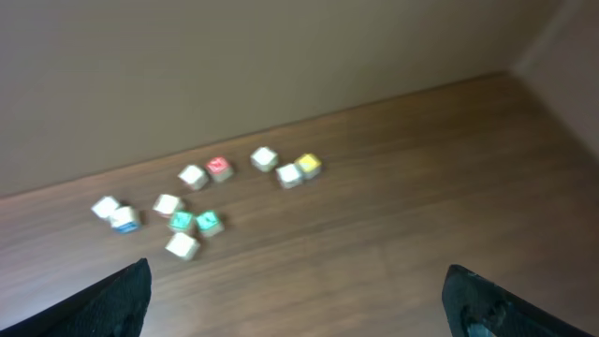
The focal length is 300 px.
To reach the pale wooden cube seen at (194,177) from the image centre, should the gripper move towards or away from the image's left edge? -> towards
To move the cat cube seen at (183,244) farther from the frame's centre, would a left or right pan of the camera help? -> right
With col = 1 - int(2 * x / width), which index would the cat cube seen at (183,244) get, column 0 or column 1? -> column 1
